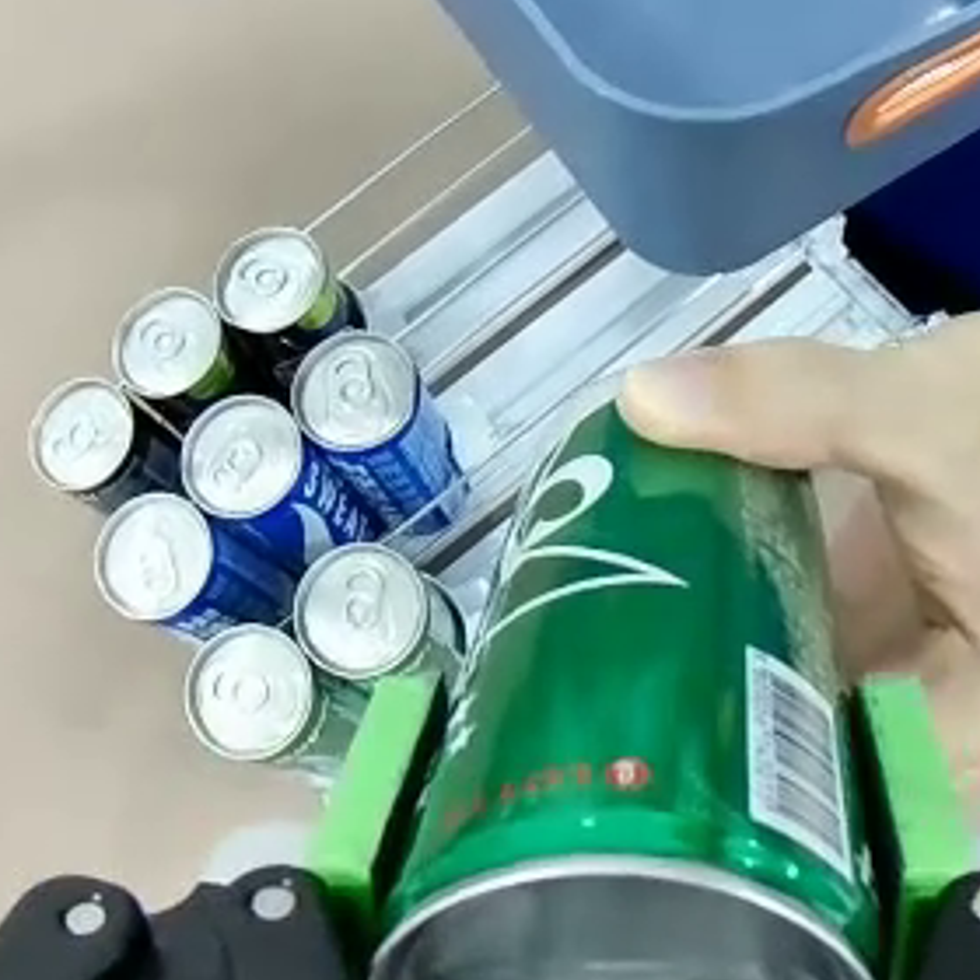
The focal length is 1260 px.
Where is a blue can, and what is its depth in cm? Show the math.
Pixel: (257, 477)
Edges: (226, 524), (317, 452)
Apparent size = sqrt((317 - 226)^2 + (524 - 452)^2) = 116 px
Physical size ≈ 4.6 cm
Distance from the camera = focal length * physical size / apparent size = 1260 * 4.6 / 116 = 50.0 cm
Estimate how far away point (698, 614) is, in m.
0.132
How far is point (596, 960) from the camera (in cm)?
10.2
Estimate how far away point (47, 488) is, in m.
0.643
